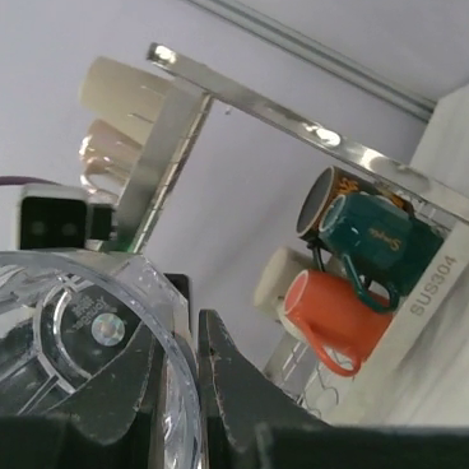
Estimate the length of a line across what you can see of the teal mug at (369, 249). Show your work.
Actual size ≈ 9.0 cm
Edges: (349, 280), (397, 207)
Size in pixels = sqrt((397 - 349)^2 + (280 - 207)^2) = 87 px
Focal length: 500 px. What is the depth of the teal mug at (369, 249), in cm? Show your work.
Depth = focal length * actual size / size in pixels = 500 * 9.0 / 87 = 51.7 cm
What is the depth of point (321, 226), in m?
0.549
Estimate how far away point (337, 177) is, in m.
0.599
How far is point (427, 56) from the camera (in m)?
0.738
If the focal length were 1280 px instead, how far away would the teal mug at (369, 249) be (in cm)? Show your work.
Depth = focal length * actual size / size in pixels = 1280 * 9.0 / 87 = 132.4 cm
